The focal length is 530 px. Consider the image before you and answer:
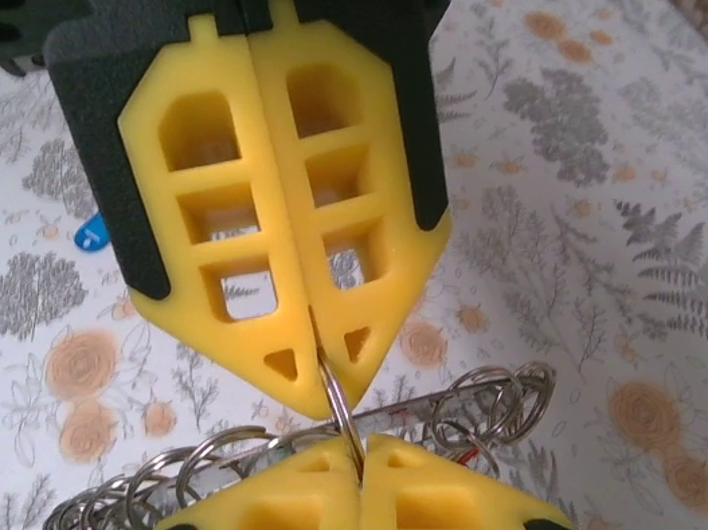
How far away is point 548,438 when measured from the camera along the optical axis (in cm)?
31.0

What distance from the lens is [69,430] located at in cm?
28.6

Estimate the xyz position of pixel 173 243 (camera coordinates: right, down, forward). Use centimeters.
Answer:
(-2.6, -0.3, 7.7)

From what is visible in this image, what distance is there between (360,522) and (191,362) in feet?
0.873

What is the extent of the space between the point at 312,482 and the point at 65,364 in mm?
282

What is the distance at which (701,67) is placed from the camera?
49.2cm

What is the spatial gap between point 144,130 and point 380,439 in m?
0.060

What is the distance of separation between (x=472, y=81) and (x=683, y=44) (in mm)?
233

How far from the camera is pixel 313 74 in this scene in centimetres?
7.8

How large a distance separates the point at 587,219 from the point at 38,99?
425 millimetres

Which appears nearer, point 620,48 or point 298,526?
point 298,526

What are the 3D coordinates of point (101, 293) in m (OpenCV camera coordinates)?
(-0.158, 0.018, 0.325)

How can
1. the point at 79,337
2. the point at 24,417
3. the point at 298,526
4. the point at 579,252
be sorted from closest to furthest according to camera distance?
the point at 298,526 < the point at 24,417 < the point at 79,337 < the point at 579,252

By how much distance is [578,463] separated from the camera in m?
0.304

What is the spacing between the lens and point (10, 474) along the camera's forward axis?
272 mm

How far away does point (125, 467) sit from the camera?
0.915ft

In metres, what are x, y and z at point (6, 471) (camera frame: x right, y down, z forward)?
(-0.183, 0.109, 0.272)

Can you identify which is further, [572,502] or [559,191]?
[559,191]

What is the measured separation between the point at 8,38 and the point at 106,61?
35mm

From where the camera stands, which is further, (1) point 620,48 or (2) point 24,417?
(1) point 620,48

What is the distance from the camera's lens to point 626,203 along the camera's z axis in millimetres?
403

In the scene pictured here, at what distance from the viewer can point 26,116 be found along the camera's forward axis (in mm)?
386

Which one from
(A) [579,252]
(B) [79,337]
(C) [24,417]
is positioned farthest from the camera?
(A) [579,252]
